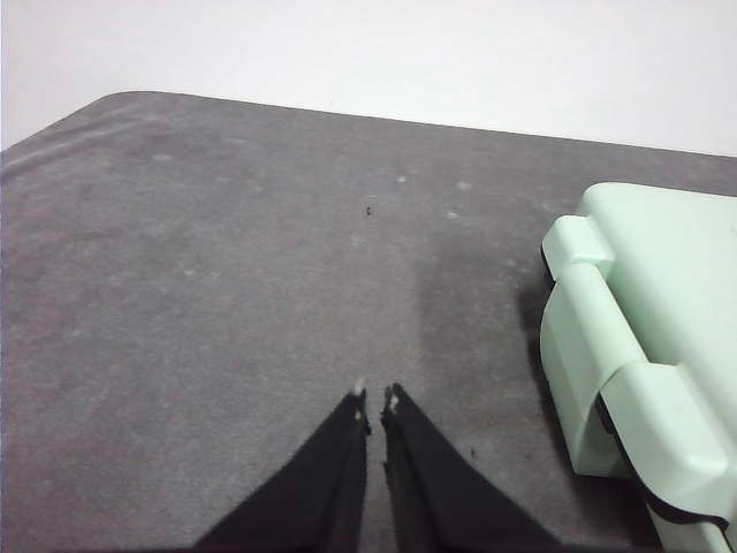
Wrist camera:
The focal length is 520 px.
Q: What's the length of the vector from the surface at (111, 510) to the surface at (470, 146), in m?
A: I get 0.532 m.
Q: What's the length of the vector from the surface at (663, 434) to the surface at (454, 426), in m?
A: I get 0.111 m.
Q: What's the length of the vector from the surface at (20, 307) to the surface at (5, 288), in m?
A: I get 0.025 m.
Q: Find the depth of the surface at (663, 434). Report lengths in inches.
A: Roughly 6.9 in.
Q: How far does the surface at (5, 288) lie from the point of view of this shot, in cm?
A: Looks like 32.5 cm.
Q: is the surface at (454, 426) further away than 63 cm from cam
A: Nope
